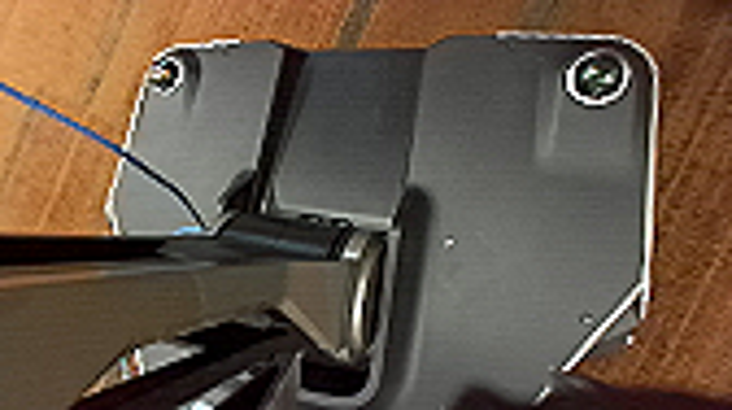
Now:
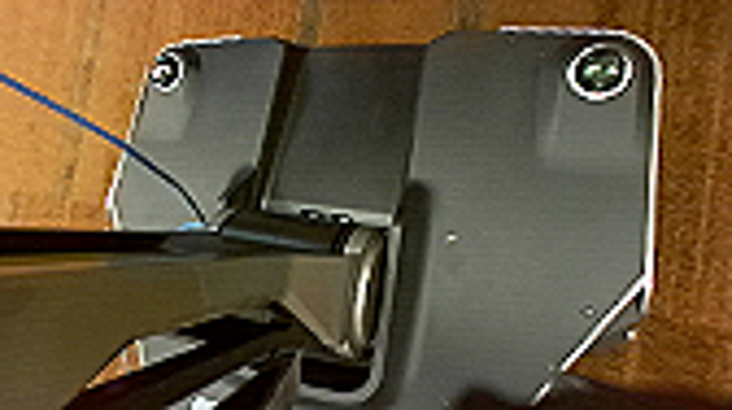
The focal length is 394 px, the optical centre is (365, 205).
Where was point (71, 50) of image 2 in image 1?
out of view
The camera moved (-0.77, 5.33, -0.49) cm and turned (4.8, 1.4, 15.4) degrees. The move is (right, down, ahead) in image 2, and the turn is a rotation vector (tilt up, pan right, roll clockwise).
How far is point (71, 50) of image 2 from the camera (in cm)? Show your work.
Match in image 1: out of view, so can't triangulate
Depth by eye ≈ 102.8 cm
